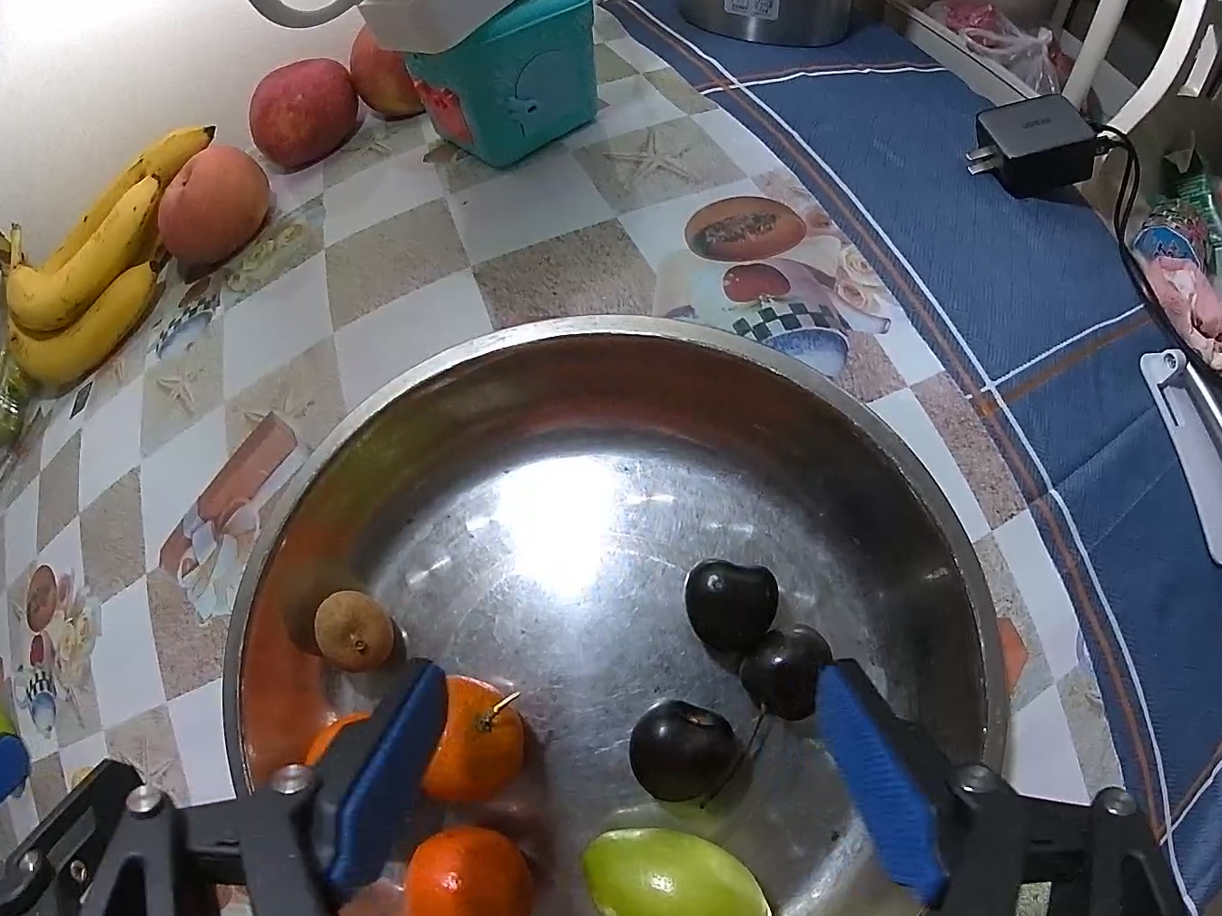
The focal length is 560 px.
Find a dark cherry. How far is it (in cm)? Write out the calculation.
Location: (729, 600)
Opposite edges: (685, 605), (777, 605)
Size in pixels = 777 - 685 = 92 px
Physical size: about 2.5 cm
Depth = focal length * physical size / size in pixels = 560 * 2.5 / 92 = 15.2 cm
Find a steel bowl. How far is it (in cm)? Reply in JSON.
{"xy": [527, 497], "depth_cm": 17.9}
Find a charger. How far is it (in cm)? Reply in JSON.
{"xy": [1037, 145], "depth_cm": 17.8}
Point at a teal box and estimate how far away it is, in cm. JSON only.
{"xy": [517, 83], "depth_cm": 18.6}
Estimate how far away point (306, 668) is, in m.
0.16
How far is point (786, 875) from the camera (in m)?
0.14
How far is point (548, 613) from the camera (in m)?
0.17
